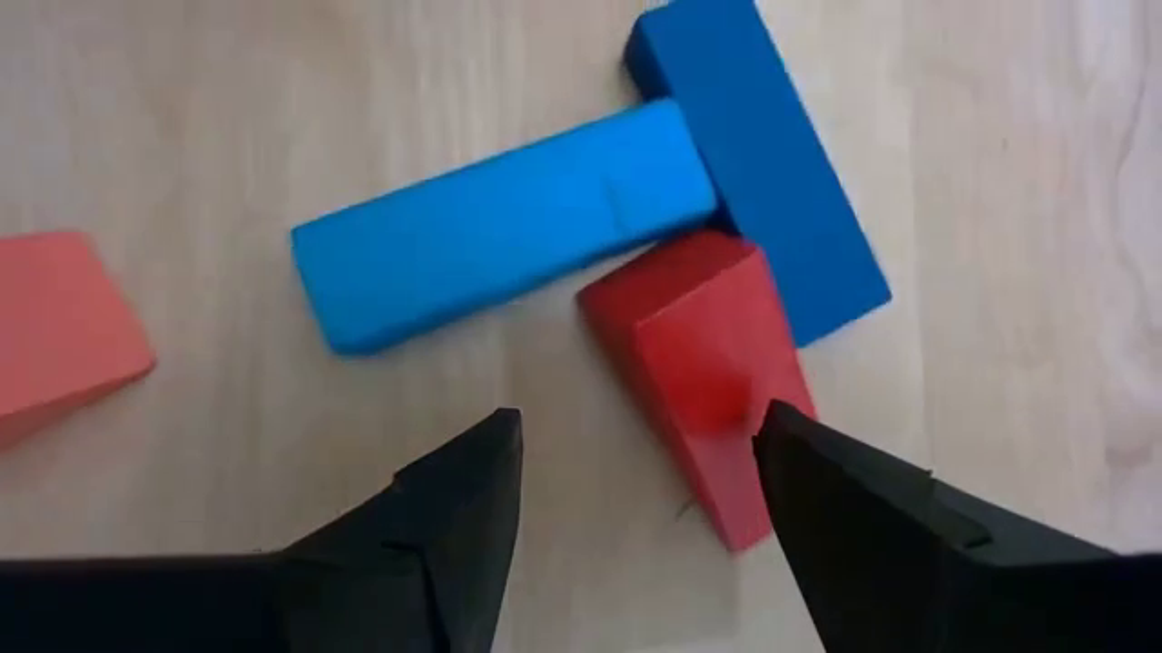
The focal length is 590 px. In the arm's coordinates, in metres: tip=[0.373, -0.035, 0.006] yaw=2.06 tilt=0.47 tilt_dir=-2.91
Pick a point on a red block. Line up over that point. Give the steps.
Red block: at (699, 383)
Where the gripper would land: (625, 425)
Offset right in the image ≈ 0.009 m
Offset up in the image ≈ 0.009 m
Image right, in the arm's axes = (cos(yaw), sin(yaw)) = (cos(2.06), sin(2.06)) = (-0.470, 0.883)
Image up, in the arm's axes = (-sin(yaw), cos(yaw)) = (-0.883, -0.470)
Move = offset right × image right + offset up × image up = 0.009 × (-0.470, 0.883) + 0.009 × (-0.883, -0.470) = (-0.012, 0.004) m
Target = tip + move = (0.373, -0.035) + (-0.012, 0.004) = (0.361, -0.031) m
Length of the move = √((-0.012)² + 0.004²) = 0.013 m
Lined up before moving (within 0.02 m)? 0.013 < 0.02, so yes
